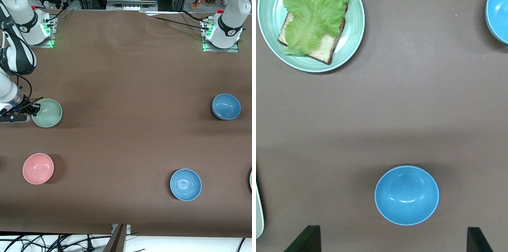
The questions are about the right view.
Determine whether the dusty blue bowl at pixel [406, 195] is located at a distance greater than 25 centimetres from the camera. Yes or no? yes
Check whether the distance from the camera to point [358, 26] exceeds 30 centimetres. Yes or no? yes
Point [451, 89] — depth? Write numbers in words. fifty-two centimetres
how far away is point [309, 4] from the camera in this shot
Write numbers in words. forty-nine centimetres
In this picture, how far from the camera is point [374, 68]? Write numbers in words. fifty-two centimetres
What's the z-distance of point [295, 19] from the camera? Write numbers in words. forty-nine centimetres
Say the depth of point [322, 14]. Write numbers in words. forty-nine centimetres
